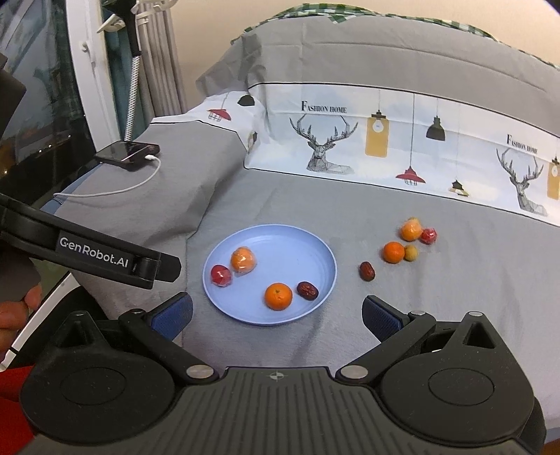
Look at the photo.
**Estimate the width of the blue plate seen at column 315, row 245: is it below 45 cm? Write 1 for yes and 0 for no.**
1

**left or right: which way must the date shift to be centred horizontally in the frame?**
left

